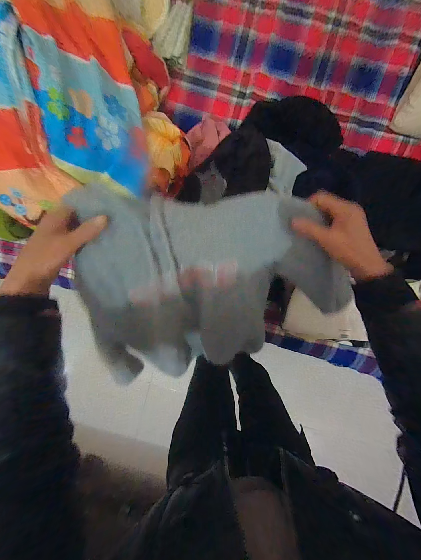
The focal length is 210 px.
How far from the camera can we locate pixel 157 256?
1.068 feet

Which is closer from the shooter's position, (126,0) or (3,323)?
(3,323)

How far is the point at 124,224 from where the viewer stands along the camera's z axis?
0.301 m

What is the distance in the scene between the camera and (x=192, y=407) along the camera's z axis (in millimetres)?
538

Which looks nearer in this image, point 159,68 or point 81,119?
point 81,119

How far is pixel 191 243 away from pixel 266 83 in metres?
0.717

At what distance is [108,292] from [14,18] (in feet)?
2.004

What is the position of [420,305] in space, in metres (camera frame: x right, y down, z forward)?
(0.260, 0.032, 0.263)

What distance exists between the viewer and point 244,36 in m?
0.672

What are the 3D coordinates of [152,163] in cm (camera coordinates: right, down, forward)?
(-16.6, -33.5, 61.1)

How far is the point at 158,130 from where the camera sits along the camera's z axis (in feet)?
2.017

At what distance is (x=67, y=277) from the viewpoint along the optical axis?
31.7 cm

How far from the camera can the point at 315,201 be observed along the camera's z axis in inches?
12.01

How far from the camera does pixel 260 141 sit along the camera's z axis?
21.85 inches

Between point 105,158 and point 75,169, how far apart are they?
8.0 cm

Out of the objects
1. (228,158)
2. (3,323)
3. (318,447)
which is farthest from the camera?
(318,447)

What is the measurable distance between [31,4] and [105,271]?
0.620 meters

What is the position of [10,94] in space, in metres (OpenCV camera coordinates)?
(-0.417, -0.387, 0.442)

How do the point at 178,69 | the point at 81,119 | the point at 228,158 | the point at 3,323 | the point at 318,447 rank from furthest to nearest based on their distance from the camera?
the point at 318,447 > the point at 178,69 > the point at 228,158 > the point at 81,119 > the point at 3,323

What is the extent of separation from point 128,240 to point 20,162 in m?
0.429

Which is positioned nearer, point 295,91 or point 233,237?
point 233,237

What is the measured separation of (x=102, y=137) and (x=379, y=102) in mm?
863

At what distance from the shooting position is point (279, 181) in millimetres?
591
